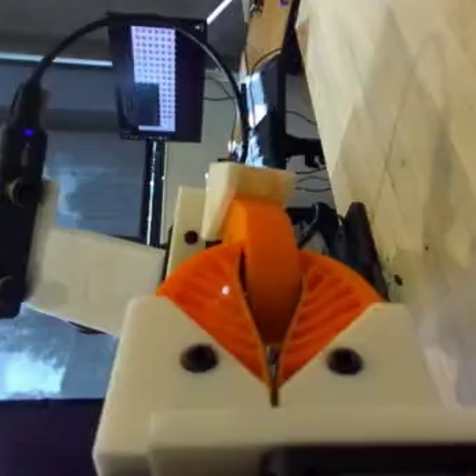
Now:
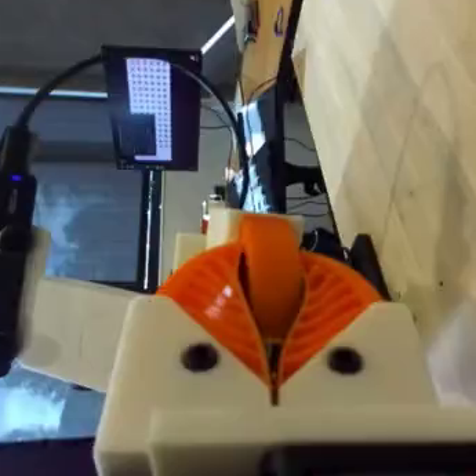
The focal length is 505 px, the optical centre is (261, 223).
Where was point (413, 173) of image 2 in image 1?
[404, 142]
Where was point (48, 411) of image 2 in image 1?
[49, 376]
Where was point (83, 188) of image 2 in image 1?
[86, 157]
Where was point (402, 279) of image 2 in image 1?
[391, 244]
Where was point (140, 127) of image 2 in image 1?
[144, 97]
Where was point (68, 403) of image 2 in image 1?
[68, 371]
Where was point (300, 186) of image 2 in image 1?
[300, 159]
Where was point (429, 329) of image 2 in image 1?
[415, 290]
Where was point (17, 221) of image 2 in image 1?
[28, 174]
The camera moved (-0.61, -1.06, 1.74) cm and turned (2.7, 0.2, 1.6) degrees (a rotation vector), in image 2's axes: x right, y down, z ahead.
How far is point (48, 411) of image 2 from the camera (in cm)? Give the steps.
Same point in image 1: (49, 376)
Lens distortion: small
With the camera's turn undone = (49, 376) rotated by (-2.7, -0.2, -1.6) degrees = (48, 409)
Shift in y = 409 - 411 = -2 px, too small to triangulate
Depth ≈ 218.6 cm
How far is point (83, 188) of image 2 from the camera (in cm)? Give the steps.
Same point in image 1: (86, 157)
Lens distortion: small
With the camera's turn undone = (86, 157) rotated by (-2.7, -0.2, -1.6) degrees = (83, 186)
Shift in y = 186 - 188 = -2 px, too small to triangulate
Depth ≈ 271.9 cm
